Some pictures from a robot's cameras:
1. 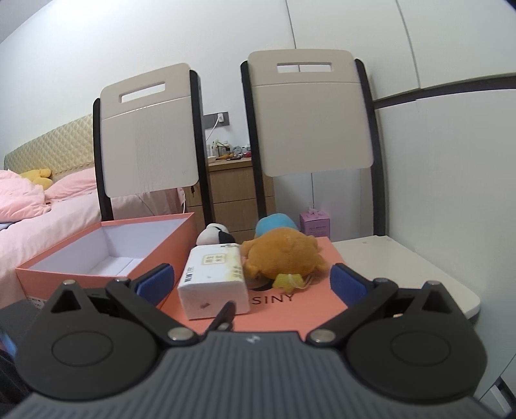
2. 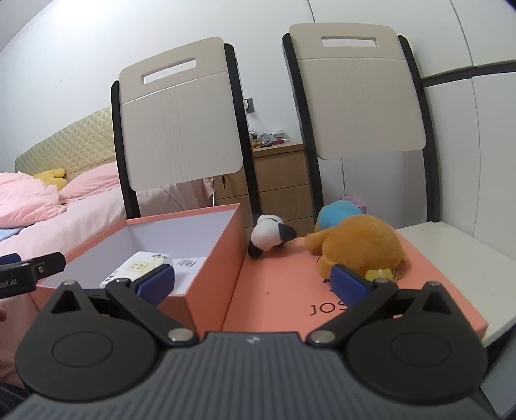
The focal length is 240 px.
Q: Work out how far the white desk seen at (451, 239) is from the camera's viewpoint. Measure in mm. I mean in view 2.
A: 378 millimetres
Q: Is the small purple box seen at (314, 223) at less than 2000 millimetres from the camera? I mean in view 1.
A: Yes
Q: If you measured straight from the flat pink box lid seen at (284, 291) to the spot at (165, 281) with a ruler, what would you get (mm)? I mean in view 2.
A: 231 millimetres
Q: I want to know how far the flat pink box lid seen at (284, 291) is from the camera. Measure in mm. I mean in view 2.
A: 315 millimetres
